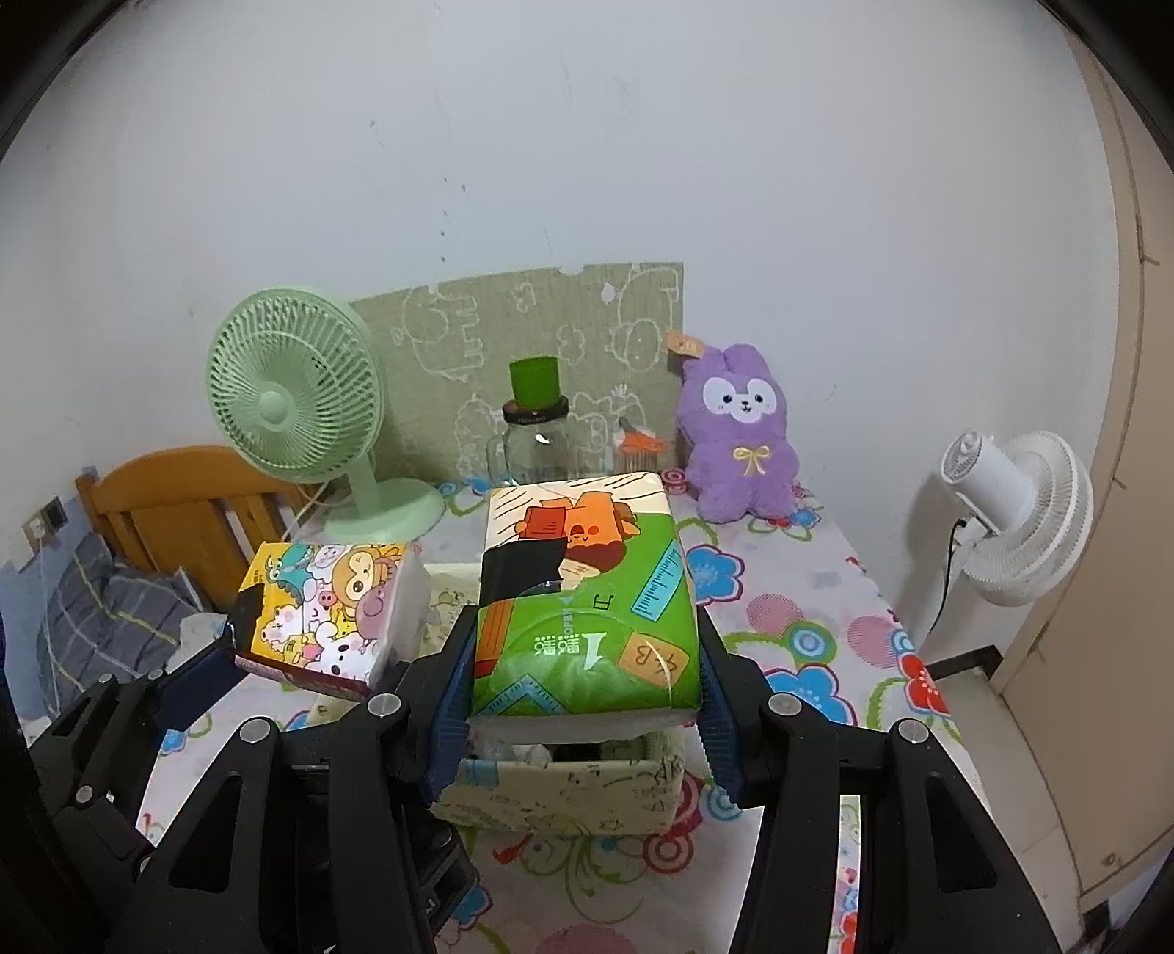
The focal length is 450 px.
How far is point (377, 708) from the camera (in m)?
0.072
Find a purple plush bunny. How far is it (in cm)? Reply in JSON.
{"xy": [731, 409], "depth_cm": 48.2}
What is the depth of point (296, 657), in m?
0.113
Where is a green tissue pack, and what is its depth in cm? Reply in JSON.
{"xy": [585, 617], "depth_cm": 10.0}
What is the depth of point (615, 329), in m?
0.541
